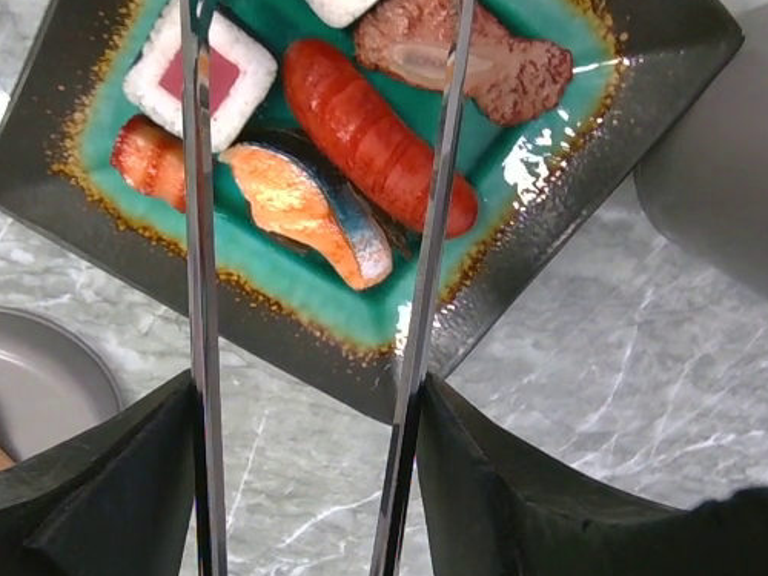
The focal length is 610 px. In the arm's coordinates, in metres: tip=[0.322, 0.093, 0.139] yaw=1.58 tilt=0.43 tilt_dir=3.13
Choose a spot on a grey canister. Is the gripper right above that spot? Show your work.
Grey canister: at (722, 185)
Going straight down, the gripper lands at: (315, 249)
Offset right in the picture ≈ 0.140 m
Offset up in the picture ≈ 0.031 m
Picture right, in the arm's axes = (cos(yaw), sin(yaw)) = (cos(1.58), sin(1.58)) = (-0.009, 1.000)
Picture up, in the arm's axes = (-sin(yaw), cos(yaw)) = (-1.000, -0.009)
Move = offset right * picture right + offset up * picture up = 0.140 * (-0.009, 1.000) + 0.031 * (-1.000, -0.009) = (-0.032, 0.140) m
Goal = tip + move = (0.322, 0.093) + (-0.032, 0.140) = (0.290, 0.233) m
Distance to move = sqrt((-0.032)^2 + 0.140^2) = 0.144 m
Lined up (within 0.02 m)? 0.144 >= 0.02, so no
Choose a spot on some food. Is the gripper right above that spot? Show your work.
Food: at (241, 65)
Going straight down, the gripper lands at: (315, 249)
Offset right in the picture ≈ -0.023 m
Offset up in the picture ≈ 0.068 m
Picture right, in the arm's axes = (cos(yaw), sin(yaw)) = (cos(1.58), sin(1.58)) = (-0.009, 1.000)
Picture up, in the arm's axes = (-sin(yaw), cos(yaw)) = (-1.000, -0.009)
Move = offset right * picture right + offset up * picture up = -0.023 * (-0.009, 1.000) + 0.068 * (-1.000, -0.009) = (-0.068, -0.024) m
Goal = tip + move = (0.322, 0.093) + (-0.068, -0.024) = (0.254, 0.069) m
Distance to move = sqrt((-0.068)^2 + (-0.024)^2) = 0.072 m
Lined up (within 0.02 m)? 0.072 >= 0.02, so no
